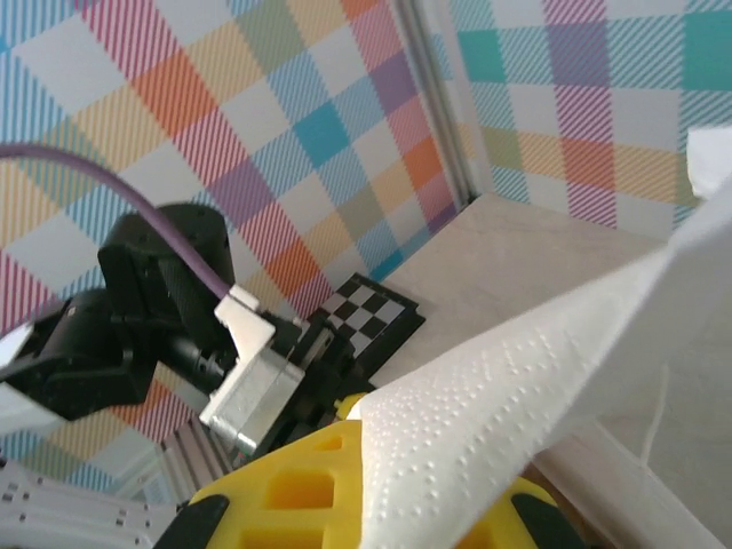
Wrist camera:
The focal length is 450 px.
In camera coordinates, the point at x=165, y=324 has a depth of 28.4 centimeters.
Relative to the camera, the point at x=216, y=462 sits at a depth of 73.6 centimeters.
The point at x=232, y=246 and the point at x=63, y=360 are 49.2 centimeters apart.
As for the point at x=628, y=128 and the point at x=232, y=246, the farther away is the point at x=232, y=246.
